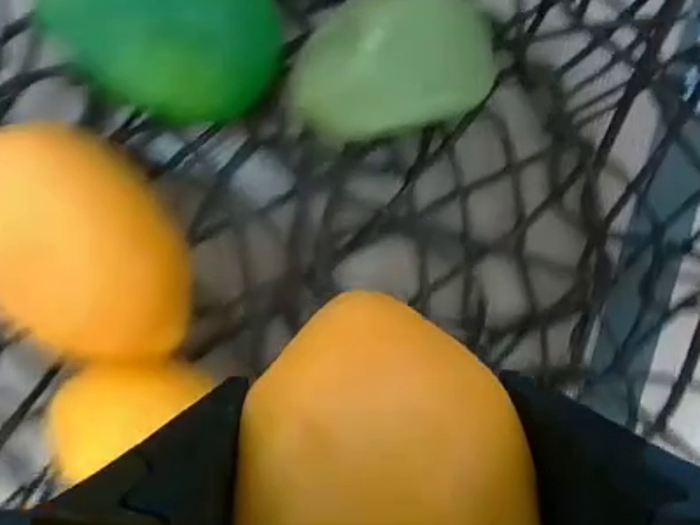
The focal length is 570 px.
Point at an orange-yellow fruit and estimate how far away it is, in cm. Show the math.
Position in the image: (118, 401)
Opposite edges: (50, 447), (175, 362)
Size in the image = √((175 − 50)² + (447 − 362)²) = 151 px
Actual size ≈ 4.6 cm
Distance from the camera = focal length × actual size / size in the image = 570 × 4.6 / 151 = 17.4 cm
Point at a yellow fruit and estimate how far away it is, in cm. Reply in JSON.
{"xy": [389, 520], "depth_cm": 7.8}
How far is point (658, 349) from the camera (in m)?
0.220
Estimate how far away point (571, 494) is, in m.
0.077
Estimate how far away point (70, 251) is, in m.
0.149
